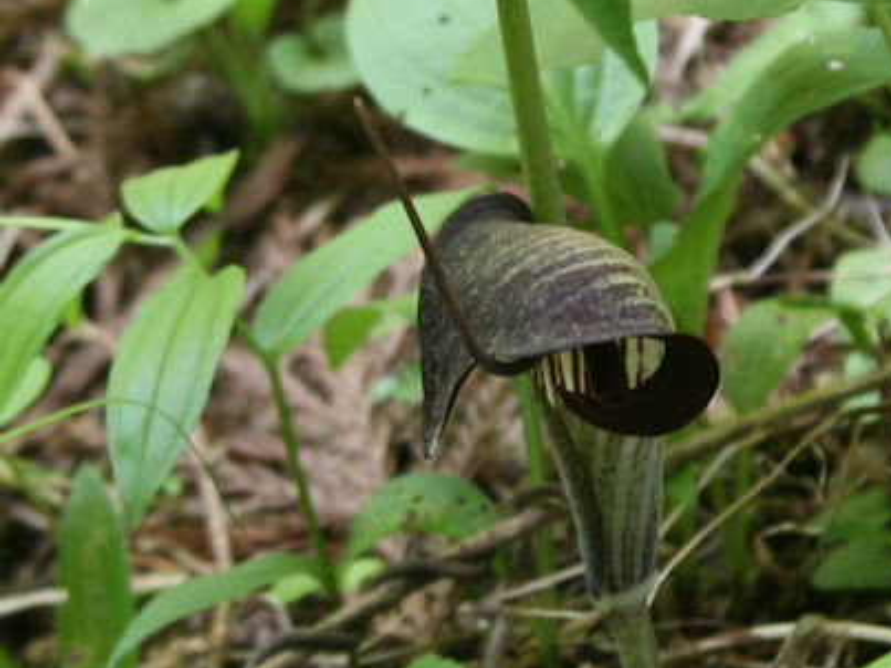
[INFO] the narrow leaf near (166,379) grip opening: 2.5 cm
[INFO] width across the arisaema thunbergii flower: 6.0 cm
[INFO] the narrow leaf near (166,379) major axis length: 6.7 cm
